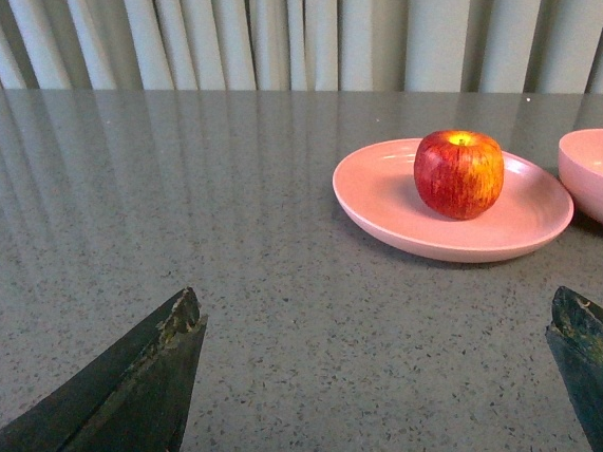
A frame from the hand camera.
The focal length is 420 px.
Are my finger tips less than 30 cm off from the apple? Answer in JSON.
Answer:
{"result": true}
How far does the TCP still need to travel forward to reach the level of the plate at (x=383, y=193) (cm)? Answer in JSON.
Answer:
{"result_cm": 25.8}
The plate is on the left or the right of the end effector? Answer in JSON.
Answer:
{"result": "right"}
